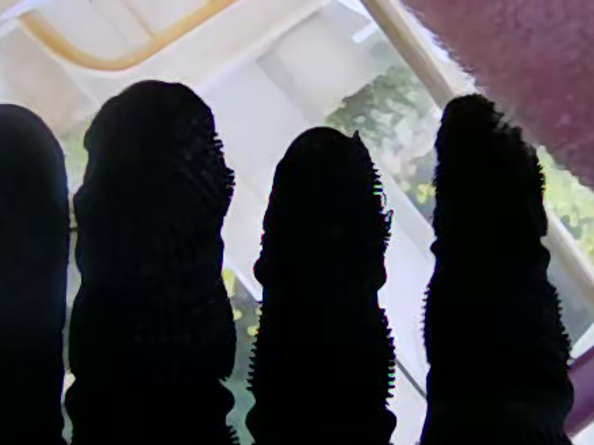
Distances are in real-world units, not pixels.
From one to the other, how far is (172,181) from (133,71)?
0.45m

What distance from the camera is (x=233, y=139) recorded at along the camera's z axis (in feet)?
1.72

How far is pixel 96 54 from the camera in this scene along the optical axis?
0.52m

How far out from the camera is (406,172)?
0.54m

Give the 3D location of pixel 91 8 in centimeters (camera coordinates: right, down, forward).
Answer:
(-14.6, -15.3, 52.3)

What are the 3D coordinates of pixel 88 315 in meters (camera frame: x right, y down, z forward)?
(-0.026, 0.011, 0.096)

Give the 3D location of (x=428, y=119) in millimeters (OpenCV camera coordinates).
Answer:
(99, -78, 543)

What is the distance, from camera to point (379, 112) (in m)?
0.54

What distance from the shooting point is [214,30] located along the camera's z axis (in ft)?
1.75

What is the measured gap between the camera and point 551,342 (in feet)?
0.35

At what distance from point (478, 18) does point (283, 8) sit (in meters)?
0.46

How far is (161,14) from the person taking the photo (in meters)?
0.53

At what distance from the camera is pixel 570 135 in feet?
0.35

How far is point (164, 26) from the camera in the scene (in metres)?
0.53
